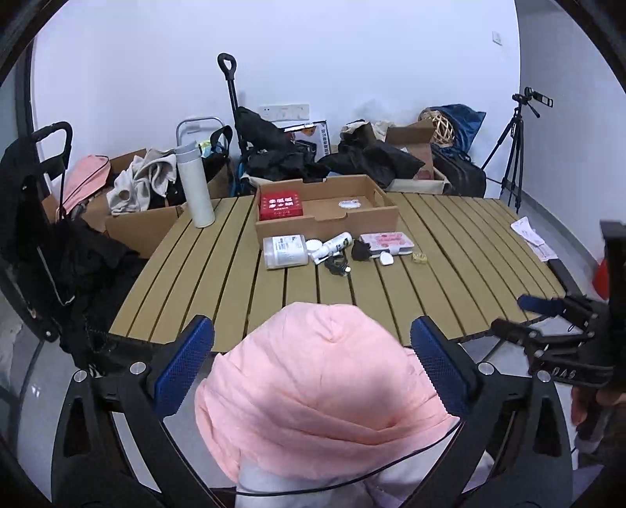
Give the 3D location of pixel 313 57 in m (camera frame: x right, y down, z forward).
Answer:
(0.014, -0.905, 0.875)

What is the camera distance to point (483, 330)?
1.033ft

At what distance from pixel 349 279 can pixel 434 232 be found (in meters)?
0.281

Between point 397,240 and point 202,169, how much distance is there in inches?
19.03

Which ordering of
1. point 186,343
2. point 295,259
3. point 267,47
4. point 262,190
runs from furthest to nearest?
point 267,47, point 262,190, point 295,259, point 186,343

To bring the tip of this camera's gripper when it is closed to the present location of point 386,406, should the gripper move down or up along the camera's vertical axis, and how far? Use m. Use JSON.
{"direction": "down", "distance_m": 0.122}

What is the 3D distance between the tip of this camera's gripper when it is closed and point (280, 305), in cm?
27.0

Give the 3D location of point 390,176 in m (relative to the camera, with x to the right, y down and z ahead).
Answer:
(0.258, -0.236, 0.727)

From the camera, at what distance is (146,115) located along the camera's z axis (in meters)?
0.958

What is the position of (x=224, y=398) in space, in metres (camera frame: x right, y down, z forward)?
(-0.106, 0.184, 0.243)

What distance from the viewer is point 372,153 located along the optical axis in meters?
0.712

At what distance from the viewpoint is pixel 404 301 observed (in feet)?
1.255

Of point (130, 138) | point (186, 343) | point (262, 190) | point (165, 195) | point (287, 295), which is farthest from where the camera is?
point (130, 138)

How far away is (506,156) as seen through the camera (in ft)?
3.526

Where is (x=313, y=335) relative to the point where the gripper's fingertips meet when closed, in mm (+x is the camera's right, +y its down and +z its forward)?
(4, 61, 125)

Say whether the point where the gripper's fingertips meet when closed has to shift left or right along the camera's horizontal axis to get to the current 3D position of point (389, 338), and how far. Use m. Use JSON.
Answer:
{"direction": "right", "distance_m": 0.086}

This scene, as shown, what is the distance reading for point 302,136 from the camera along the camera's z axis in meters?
1.035

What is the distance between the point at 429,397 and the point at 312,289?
0.869 feet

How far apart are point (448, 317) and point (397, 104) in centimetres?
107.5

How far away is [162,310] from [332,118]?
1090 millimetres

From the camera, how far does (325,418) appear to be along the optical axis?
195 mm

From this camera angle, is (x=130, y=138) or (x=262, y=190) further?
(x=130, y=138)

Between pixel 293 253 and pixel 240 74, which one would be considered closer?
pixel 293 253

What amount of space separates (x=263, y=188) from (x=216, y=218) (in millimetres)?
154

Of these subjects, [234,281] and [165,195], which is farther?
[165,195]

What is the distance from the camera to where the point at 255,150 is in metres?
0.921

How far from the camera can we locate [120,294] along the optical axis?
606 millimetres
